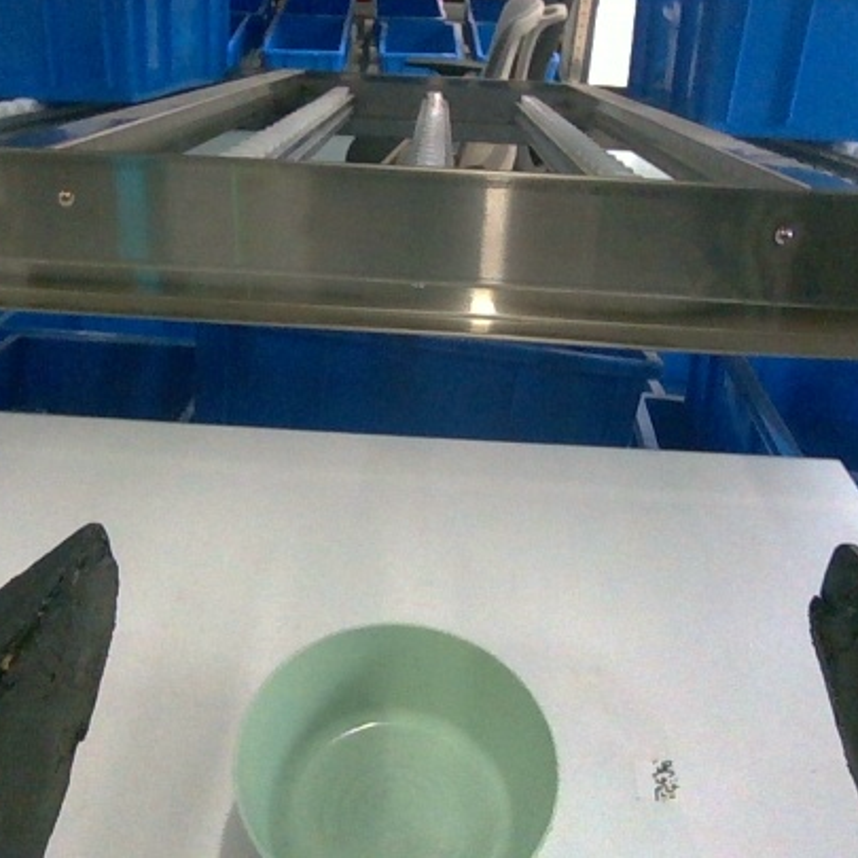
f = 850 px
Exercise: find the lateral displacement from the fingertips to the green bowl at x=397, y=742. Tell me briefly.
About 1.0 cm to the left, I think.

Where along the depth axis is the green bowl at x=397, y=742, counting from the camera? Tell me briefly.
Approximately 35.9 cm.

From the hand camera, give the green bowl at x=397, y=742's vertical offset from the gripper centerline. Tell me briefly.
Looks like 24.8 cm down.

